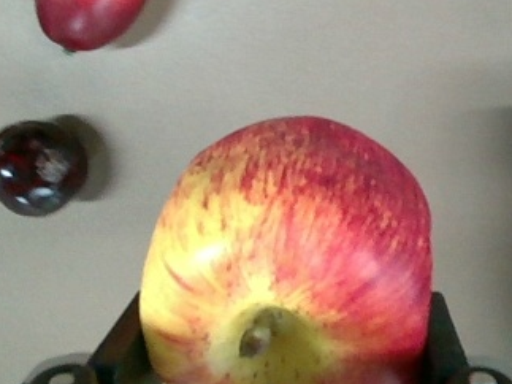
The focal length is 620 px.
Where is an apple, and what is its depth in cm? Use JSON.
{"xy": [284, 297], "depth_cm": 11.9}
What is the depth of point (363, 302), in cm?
12.0
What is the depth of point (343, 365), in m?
0.123
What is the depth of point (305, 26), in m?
0.385
